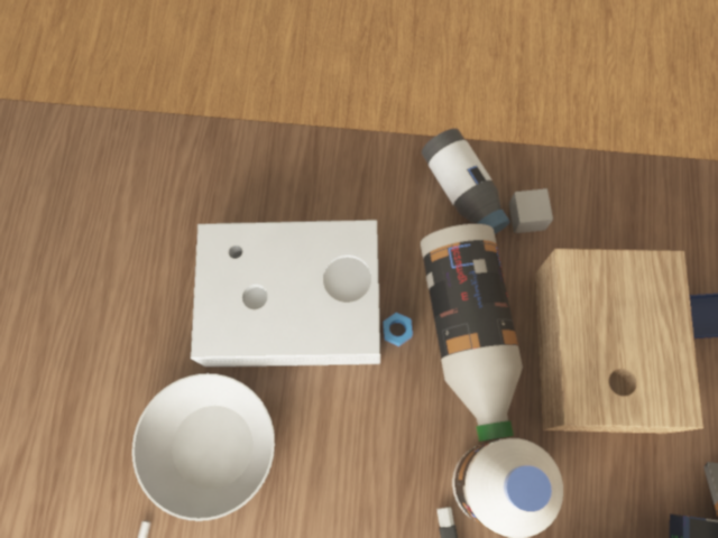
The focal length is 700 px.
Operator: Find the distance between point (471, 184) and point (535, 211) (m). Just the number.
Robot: 0.07
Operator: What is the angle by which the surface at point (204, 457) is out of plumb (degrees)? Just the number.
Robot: 90
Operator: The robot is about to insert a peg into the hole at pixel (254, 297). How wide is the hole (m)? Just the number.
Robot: 0.02
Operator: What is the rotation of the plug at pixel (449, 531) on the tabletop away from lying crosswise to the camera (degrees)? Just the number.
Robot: 81
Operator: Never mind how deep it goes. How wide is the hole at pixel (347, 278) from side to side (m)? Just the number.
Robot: 0.04
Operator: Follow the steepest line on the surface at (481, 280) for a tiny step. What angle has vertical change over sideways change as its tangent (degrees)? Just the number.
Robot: 15
